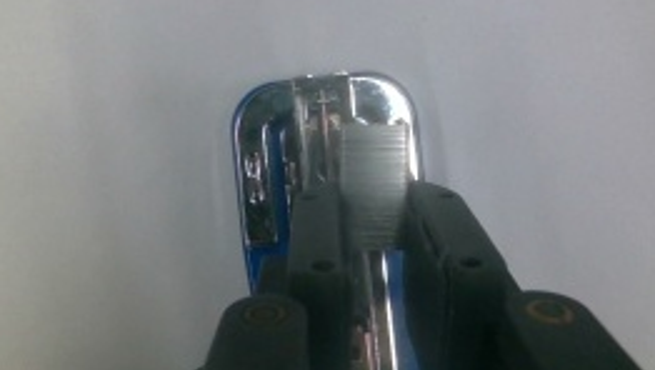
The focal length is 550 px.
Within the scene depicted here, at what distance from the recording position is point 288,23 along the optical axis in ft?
0.582

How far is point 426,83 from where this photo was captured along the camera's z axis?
0.176 m

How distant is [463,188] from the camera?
17.4cm

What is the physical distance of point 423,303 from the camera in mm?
87

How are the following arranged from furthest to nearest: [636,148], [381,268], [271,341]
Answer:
[636,148] > [381,268] > [271,341]

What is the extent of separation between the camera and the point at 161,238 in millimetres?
174

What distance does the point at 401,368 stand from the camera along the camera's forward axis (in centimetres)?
14.6

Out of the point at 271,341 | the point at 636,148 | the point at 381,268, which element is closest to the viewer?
the point at 271,341

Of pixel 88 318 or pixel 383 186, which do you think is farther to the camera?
pixel 88 318

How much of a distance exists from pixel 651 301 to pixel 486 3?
0.108m

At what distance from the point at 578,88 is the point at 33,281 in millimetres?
186

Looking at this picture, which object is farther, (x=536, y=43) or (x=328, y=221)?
(x=536, y=43)

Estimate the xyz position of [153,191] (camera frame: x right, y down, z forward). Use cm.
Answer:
(-5.6, 0.2, 17.5)

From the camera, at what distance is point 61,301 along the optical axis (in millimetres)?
174

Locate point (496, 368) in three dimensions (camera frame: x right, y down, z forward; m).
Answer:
(0.023, 0.025, 0.074)

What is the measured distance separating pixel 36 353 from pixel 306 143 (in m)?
0.114

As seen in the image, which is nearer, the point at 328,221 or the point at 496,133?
the point at 328,221

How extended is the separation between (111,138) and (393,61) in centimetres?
9.5

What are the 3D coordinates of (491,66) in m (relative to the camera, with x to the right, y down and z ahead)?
(0.053, -0.038, 0.176)

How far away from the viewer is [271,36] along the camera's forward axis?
0.581 ft

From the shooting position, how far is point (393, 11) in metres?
0.177

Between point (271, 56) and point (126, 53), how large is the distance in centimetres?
4.8

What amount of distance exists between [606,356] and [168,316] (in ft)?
0.462
